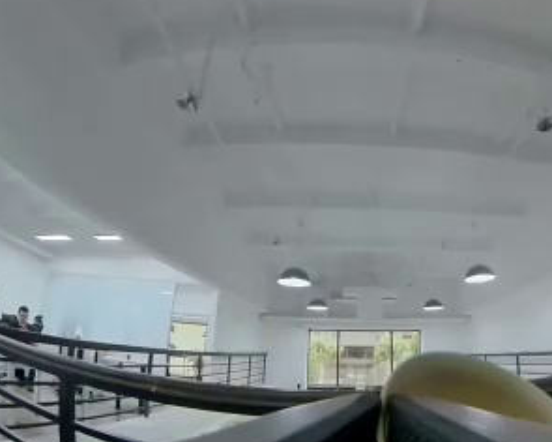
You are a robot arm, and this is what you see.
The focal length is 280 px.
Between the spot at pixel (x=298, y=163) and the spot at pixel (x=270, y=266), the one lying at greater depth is the spot at pixel (x=270, y=266).
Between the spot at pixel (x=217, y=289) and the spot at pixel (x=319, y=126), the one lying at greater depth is the spot at pixel (x=217, y=289).
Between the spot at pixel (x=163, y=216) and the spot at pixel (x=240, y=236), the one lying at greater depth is the spot at pixel (x=240, y=236).
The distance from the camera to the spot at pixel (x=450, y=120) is 10 feet.
